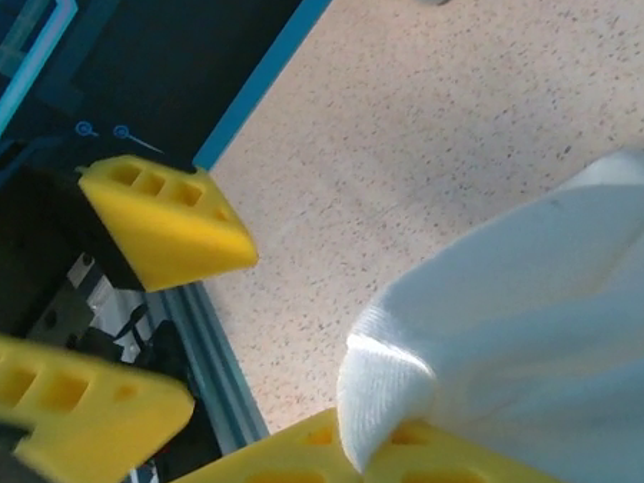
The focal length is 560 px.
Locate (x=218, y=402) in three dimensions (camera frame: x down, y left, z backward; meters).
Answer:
(0.141, 0.090, -0.500)

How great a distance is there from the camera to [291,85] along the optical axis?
62.4cm

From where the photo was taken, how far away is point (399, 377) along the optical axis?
0.263 ft

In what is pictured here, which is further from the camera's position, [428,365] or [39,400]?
[39,400]

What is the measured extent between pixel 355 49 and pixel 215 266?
41.7 cm

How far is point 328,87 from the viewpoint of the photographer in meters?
0.567

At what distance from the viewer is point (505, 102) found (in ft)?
1.286

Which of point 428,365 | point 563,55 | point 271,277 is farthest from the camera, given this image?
point 271,277

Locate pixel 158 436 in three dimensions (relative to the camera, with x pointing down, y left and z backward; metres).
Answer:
(0.051, 0.043, -0.149)

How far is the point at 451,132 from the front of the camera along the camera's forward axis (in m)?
0.420

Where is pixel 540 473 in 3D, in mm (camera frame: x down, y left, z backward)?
(29, -27, -67)

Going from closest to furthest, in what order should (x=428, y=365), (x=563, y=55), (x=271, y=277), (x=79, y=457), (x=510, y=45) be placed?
(x=428, y=365) < (x=79, y=457) < (x=563, y=55) < (x=510, y=45) < (x=271, y=277)

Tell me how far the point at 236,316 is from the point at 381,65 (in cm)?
27.0

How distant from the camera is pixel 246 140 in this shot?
0.648m

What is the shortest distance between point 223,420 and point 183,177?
1.105 feet

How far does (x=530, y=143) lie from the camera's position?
36.3cm

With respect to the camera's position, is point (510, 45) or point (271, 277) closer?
point (510, 45)

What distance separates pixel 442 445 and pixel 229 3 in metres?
0.693

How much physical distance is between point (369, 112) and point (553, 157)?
0.649 feet

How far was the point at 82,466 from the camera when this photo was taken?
140mm

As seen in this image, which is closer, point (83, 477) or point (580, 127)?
point (83, 477)

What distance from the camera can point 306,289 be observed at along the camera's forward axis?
0.471 meters

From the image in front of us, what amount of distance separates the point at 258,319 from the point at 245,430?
95mm
